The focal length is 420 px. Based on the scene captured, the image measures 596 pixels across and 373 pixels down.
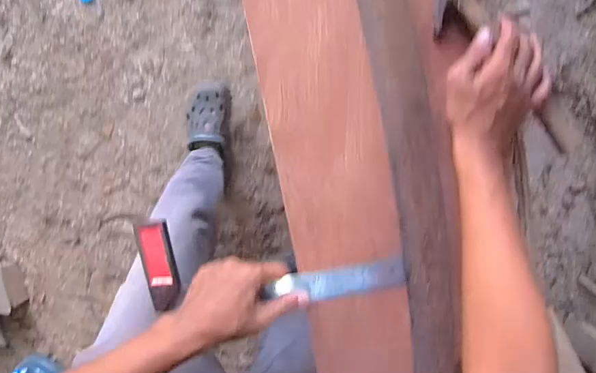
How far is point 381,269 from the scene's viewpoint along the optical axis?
47.1 cm

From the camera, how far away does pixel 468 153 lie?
394 mm

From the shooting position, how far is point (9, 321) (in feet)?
4.665

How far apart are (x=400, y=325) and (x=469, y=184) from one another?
0.191 m

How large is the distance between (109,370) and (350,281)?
27.4 cm

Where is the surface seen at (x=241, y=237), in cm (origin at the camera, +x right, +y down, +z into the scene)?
(-16.2, 15.3, 122.3)

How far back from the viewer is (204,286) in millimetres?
441

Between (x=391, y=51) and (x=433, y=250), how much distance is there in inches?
8.66

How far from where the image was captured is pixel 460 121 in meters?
0.400

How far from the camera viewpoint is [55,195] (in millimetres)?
1268

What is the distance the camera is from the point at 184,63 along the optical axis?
111.8 cm

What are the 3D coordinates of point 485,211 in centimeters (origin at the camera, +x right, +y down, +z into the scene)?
(17.6, 2.9, 36.7)

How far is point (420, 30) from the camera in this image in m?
0.409

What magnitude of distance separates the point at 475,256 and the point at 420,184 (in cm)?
10.8

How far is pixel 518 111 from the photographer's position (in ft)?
1.319

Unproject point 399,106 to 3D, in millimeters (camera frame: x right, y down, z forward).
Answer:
(107, -80, 422)
